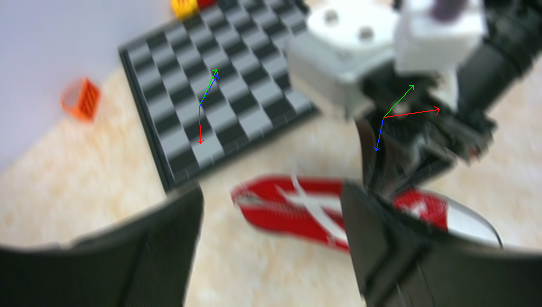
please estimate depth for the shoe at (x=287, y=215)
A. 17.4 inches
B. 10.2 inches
B.
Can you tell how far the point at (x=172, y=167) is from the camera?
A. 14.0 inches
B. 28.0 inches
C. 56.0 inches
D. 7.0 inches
A.
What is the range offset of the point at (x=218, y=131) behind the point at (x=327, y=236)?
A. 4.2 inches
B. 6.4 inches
A.
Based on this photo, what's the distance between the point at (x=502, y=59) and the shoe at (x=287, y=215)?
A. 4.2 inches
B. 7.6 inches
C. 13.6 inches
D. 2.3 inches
B.
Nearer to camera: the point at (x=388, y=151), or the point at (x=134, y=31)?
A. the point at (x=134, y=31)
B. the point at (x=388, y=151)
B.
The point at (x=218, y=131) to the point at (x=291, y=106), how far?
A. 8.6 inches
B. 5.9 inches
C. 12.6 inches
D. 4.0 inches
D.
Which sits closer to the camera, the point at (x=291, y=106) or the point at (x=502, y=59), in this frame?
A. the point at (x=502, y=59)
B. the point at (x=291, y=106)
A.
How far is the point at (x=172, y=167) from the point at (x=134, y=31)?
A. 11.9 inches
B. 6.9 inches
A.
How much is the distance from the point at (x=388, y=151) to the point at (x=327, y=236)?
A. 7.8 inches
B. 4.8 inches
B.
